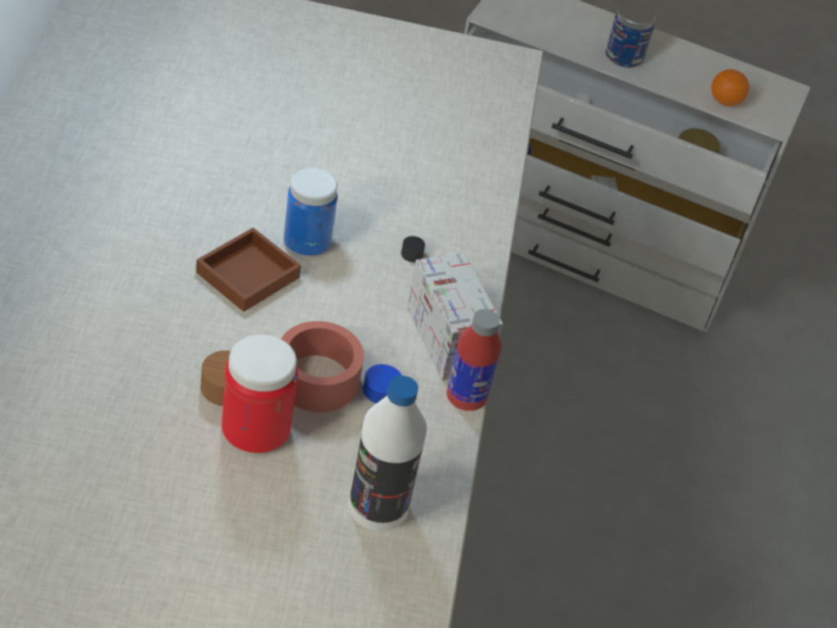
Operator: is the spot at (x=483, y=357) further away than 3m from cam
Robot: no
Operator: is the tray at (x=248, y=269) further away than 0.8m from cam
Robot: yes
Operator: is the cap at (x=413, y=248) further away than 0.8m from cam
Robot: yes
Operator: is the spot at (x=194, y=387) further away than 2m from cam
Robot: no
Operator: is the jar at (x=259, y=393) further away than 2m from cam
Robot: no
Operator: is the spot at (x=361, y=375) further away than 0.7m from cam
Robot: yes
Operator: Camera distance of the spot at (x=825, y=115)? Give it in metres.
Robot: 3.82m
